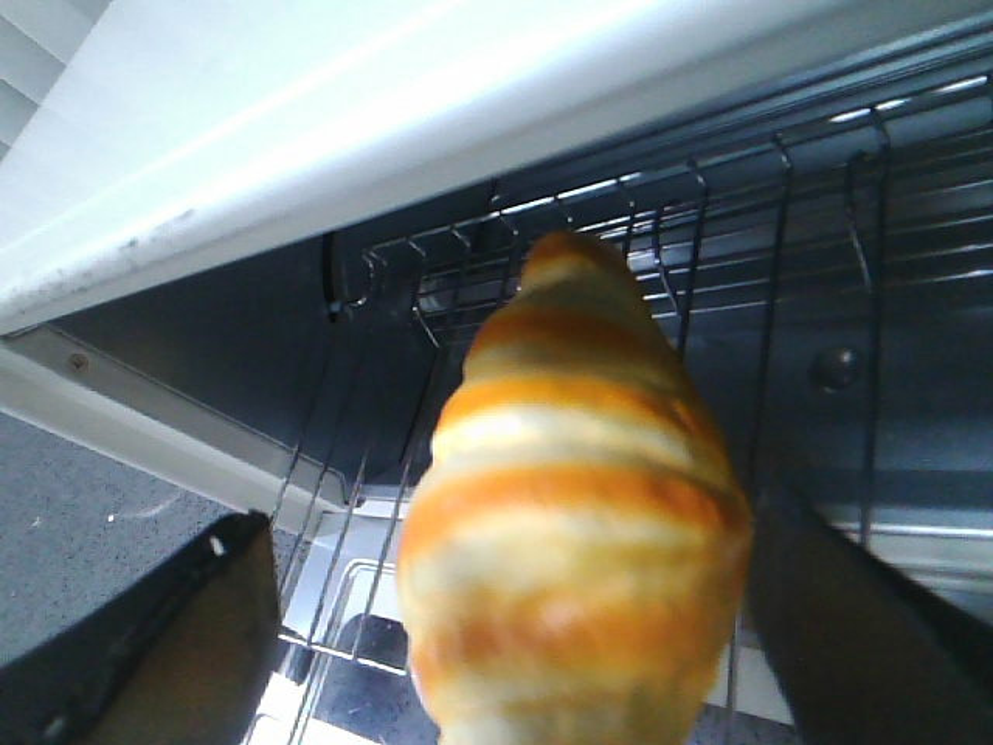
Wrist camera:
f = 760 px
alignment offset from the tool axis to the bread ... 10 mm to the right, 1 mm up.
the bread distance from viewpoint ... 116 mm.
